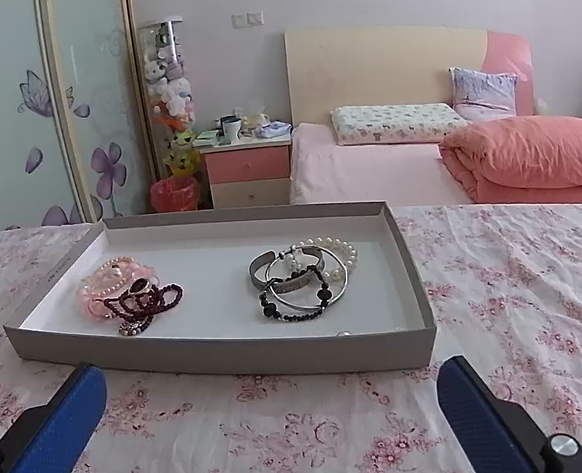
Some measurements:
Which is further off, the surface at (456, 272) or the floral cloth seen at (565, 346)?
surface at (456, 272)
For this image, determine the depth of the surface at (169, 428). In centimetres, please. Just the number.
21.6
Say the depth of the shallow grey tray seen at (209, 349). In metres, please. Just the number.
0.242
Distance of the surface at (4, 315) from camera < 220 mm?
no
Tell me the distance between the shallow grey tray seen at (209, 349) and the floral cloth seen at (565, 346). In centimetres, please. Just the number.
25.8
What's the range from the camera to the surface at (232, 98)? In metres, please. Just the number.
2.203
